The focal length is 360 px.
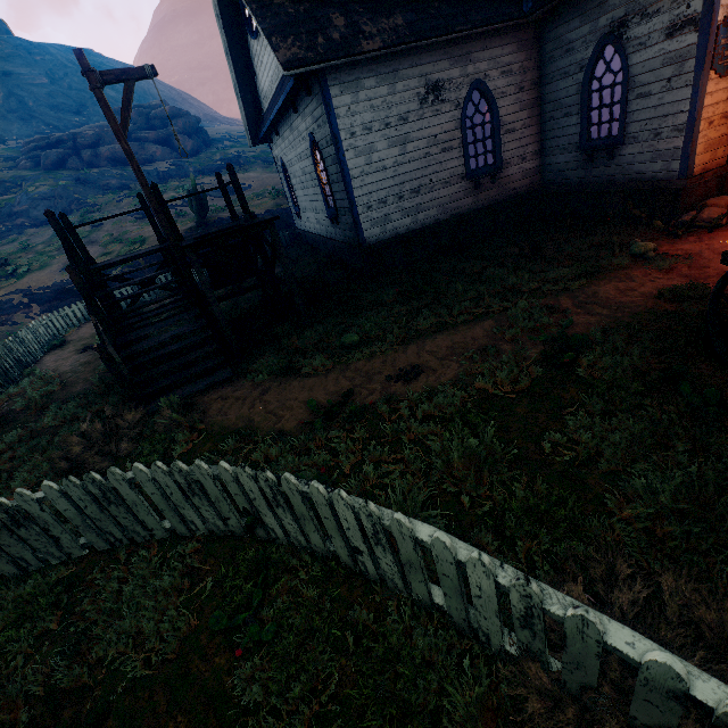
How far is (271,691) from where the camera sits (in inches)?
97.9

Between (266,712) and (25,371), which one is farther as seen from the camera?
(25,371)

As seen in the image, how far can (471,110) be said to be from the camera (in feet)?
63.1

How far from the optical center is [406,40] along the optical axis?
8.00m

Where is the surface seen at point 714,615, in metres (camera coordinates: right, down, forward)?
(1.94, 1.39, 2.01)

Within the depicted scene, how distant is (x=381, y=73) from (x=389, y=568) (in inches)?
400

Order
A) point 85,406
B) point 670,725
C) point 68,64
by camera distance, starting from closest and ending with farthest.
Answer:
point 670,725, point 85,406, point 68,64

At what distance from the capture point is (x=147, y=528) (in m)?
3.92

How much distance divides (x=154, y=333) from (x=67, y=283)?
13653 mm

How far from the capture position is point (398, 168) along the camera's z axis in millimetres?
9469

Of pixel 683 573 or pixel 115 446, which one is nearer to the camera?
pixel 683 573

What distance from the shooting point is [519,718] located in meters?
1.88

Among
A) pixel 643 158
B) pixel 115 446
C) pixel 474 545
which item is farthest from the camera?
pixel 643 158

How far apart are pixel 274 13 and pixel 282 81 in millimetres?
2381

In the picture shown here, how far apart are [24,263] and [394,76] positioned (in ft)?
82.9

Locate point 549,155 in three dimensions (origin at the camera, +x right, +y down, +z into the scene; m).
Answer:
(5.31, -5.96, 10.39)

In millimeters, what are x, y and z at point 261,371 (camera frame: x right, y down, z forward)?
(-1922, 138, 6797)

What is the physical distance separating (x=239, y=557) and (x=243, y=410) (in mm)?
2740

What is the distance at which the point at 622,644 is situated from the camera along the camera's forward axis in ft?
5.15

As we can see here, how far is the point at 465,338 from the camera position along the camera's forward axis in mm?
6113

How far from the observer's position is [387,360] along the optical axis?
6137 mm

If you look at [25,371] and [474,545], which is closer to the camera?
[474,545]

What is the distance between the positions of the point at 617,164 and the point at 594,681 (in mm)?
10712
